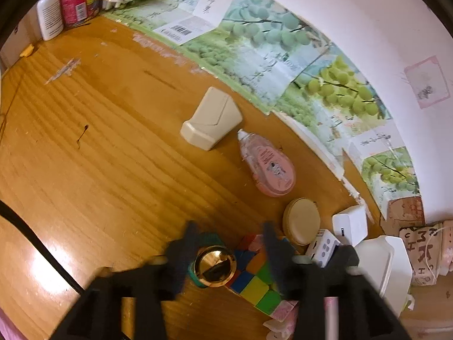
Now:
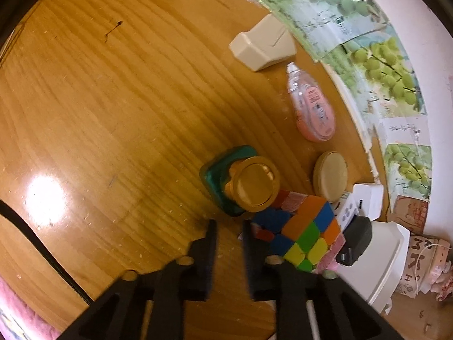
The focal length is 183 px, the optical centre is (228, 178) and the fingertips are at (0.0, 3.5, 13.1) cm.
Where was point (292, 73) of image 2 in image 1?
[243, 140]
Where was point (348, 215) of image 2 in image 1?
[327, 249]
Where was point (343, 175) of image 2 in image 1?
[313, 215]
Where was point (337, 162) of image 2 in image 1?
[304, 206]
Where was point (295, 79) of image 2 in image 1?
[246, 145]
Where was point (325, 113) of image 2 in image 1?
[281, 168]
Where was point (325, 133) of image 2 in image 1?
[285, 186]
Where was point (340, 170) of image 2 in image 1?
[309, 212]
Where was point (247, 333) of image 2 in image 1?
out of view
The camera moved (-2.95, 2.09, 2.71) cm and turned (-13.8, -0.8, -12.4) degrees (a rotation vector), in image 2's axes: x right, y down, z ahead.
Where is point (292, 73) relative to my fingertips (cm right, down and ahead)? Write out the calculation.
Same point in image 1: (243, 140)
Lens distortion: too large to triangulate
Depth by eye ≈ 14.0 cm
Right of the camera ≈ 5.9 cm
Down from the camera ≈ -9.6 cm
Offset = (right, down, depth) − fingertips = (5.9, -9.6, 14.0) − (0.0, 3.5, 13.1) = (5.9, -13.1, 0.9) cm
Between the fingers? no
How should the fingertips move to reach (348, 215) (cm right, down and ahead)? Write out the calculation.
Same point in image 1: (327, 249)
Lens distortion: too large to triangulate
Depth by eye ≈ 16.6 cm
Right of the camera ≈ 13.1 cm
Down from the camera ≈ 4.0 cm
Offset = (right, down, depth) − fingertips = (13.1, 4.0, 16.6) − (0.0, 3.5, 13.1) = (13.1, 0.5, 3.5) cm
Between the fingers? no
